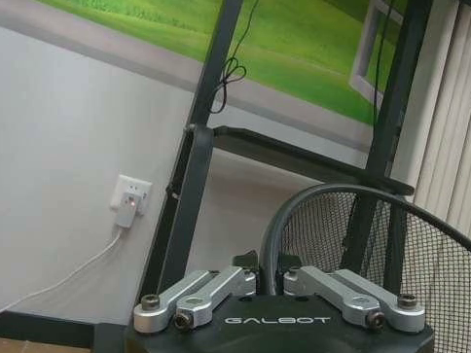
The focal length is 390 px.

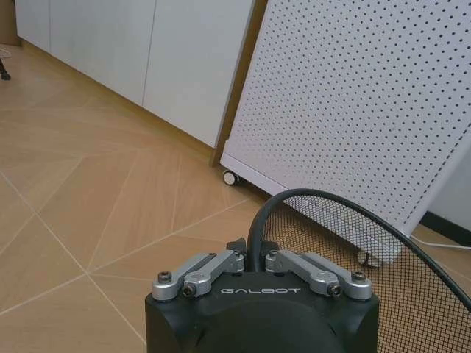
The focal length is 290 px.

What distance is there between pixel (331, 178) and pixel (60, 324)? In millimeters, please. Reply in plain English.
That's roughly 616mm.
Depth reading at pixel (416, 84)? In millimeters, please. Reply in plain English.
575mm, roughly.
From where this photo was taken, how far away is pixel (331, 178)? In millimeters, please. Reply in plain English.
It's roughly 721mm from the lens.
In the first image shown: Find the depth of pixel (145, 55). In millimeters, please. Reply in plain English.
I'd say 961mm.
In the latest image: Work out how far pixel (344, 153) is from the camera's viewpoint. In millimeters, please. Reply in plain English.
That's 689mm.
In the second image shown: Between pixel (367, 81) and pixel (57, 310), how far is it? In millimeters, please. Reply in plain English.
Roughly 717mm in a straight line.
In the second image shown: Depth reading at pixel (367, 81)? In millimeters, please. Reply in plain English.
Somewhere near 626mm.
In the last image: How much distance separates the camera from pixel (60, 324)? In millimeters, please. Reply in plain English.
Its depth is about 416mm.
